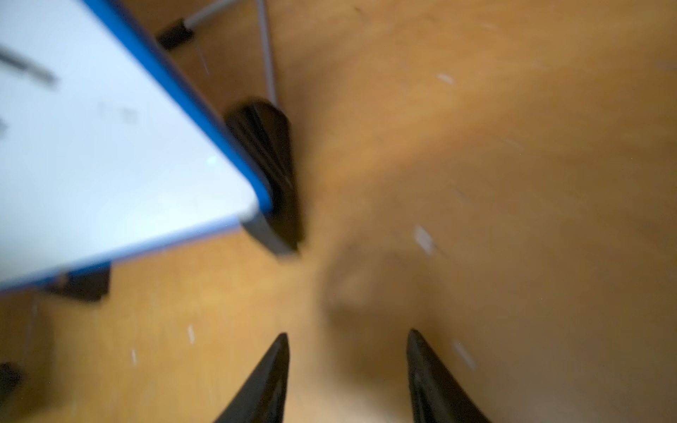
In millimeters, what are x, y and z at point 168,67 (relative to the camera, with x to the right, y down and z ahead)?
(-51, -40, 72)

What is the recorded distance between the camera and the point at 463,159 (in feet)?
0.356

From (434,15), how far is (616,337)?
15.1 centimetres

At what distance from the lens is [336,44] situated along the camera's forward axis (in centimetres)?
13.9

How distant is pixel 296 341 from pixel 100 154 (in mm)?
109

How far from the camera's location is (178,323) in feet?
0.459

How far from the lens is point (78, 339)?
6.37 inches

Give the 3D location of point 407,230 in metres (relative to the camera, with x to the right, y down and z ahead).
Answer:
(0.032, 0.009, 0.110)

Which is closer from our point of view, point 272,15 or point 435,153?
point 435,153

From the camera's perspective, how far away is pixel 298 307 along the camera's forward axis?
119 millimetres

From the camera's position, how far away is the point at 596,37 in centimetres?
10.1

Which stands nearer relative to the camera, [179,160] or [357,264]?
[179,160]

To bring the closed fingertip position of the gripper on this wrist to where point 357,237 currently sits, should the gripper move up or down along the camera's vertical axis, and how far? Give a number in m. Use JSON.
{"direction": "up", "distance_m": 0.038}

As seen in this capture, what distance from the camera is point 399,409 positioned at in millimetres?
99

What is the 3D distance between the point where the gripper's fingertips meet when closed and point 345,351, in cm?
1.7

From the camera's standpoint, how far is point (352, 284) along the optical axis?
0.113 m

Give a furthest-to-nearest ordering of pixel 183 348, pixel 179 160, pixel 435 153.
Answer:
pixel 183 348, pixel 435 153, pixel 179 160

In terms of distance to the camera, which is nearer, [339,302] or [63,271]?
[339,302]

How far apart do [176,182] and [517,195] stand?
142 millimetres

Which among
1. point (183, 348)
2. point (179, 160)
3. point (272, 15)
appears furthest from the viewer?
point (272, 15)

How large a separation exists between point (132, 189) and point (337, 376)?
117 millimetres

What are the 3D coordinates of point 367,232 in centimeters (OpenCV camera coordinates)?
(1.4, 1.0, 11.5)

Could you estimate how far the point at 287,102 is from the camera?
0.142 meters

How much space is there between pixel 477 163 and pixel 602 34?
0.235 ft

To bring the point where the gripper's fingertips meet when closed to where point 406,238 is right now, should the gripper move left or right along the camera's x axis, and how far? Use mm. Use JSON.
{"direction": "right", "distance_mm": 31}

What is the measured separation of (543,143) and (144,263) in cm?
23.0

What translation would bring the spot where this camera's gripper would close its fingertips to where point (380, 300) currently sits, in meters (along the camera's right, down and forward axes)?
(0.019, -0.012, 0.013)
